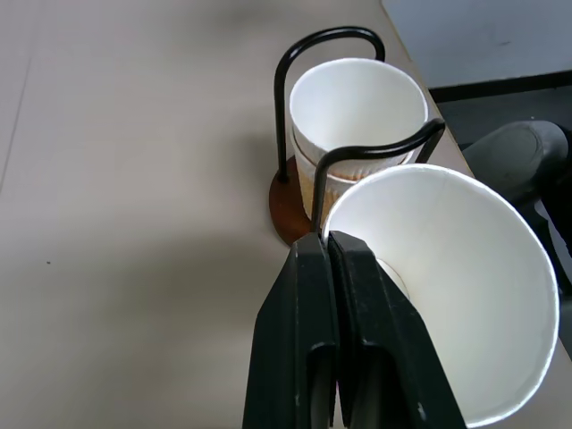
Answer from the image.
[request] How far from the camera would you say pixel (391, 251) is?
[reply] 162mm
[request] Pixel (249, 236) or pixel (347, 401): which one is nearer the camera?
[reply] pixel (347, 401)
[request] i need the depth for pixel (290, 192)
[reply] 281mm
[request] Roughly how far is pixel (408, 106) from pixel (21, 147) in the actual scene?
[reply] 335mm
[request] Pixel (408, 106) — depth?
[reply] 201mm
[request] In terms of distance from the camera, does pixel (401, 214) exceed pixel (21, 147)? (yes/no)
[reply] no
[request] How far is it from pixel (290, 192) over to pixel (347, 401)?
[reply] 221mm
